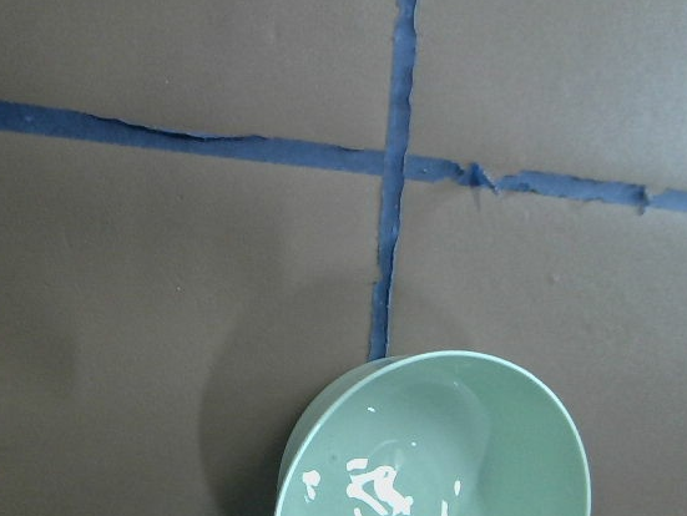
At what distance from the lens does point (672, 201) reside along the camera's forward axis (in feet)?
0.920

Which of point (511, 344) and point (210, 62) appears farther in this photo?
point (511, 344)

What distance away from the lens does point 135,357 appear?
21.1 cm

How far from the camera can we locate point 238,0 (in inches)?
8.49

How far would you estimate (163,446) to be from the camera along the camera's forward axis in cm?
21.5

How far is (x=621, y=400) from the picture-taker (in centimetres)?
27.7

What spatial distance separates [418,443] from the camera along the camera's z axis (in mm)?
237

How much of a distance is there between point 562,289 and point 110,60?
20.9 cm

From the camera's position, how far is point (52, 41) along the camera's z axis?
198 mm

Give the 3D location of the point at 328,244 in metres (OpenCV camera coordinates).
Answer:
(-0.006, -0.005, 0.231)

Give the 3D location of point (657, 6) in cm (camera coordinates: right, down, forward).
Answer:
(14.6, -11.7, 27.3)

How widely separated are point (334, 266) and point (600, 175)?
132mm

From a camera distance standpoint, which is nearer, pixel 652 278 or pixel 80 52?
pixel 80 52

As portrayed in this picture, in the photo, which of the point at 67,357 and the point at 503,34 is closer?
the point at 67,357

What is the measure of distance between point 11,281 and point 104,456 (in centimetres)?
7.1

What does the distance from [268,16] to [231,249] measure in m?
0.090

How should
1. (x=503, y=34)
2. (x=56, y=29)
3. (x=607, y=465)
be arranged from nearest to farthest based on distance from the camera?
(x=56, y=29) → (x=503, y=34) → (x=607, y=465)

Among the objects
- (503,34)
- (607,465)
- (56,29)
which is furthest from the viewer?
(607,465)

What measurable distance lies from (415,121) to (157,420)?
0.155m

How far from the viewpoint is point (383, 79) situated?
0.767 ft

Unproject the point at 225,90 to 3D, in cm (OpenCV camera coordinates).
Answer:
(-4.4, -6.3, 21.6)

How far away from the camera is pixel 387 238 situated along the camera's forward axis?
23.8cm
